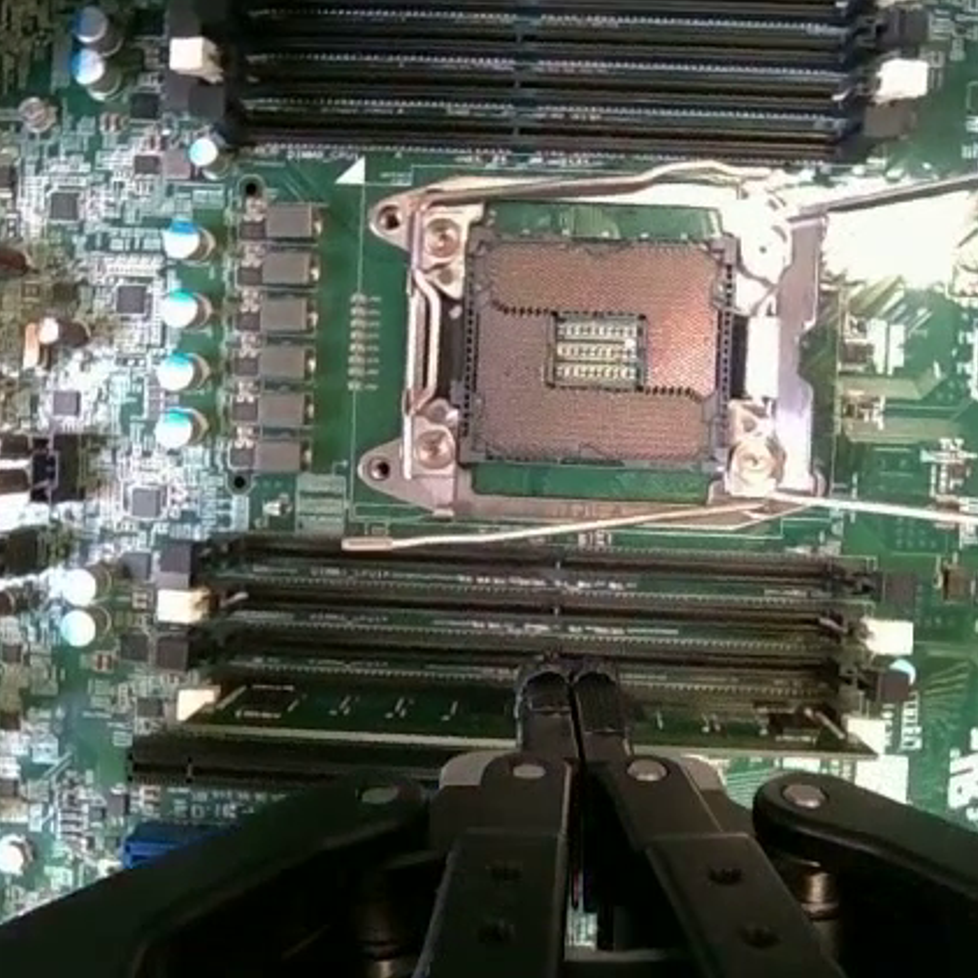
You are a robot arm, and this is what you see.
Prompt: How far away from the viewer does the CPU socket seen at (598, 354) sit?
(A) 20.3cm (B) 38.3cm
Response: (A) 20.3cm

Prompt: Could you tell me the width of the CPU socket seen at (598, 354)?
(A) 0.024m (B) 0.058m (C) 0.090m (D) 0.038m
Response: (B) 0.058m

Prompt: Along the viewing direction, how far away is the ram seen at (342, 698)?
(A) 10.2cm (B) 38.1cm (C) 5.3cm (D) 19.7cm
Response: (D) 19.7cm

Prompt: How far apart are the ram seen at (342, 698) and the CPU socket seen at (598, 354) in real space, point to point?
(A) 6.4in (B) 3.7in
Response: (B) 3.7in

